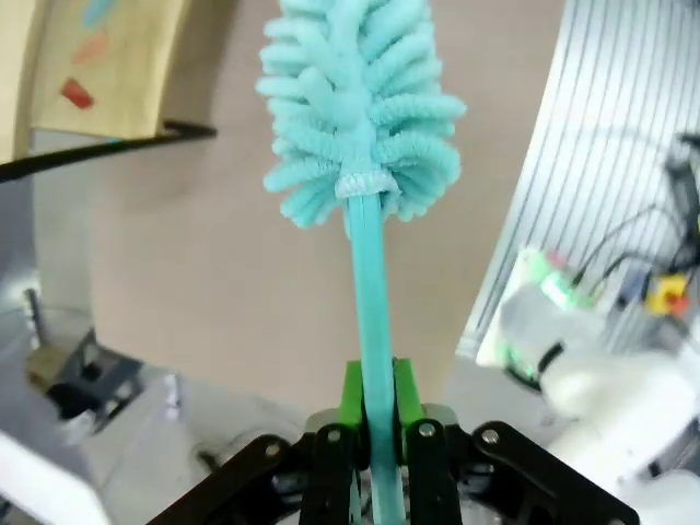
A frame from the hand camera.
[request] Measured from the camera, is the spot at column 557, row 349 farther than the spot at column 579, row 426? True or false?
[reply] True
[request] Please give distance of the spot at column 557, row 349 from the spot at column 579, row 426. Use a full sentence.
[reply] The spot at column 579, row 426 lies at a distance from the spot at column 557, row 349 of about 12.6 cm.
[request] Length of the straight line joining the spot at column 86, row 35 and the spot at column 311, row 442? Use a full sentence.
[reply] The estimated distance from the spot at column 311, row 442 to the spot at column 86, row 35 is 42.7 cm.
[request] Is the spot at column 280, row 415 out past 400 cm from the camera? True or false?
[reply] False
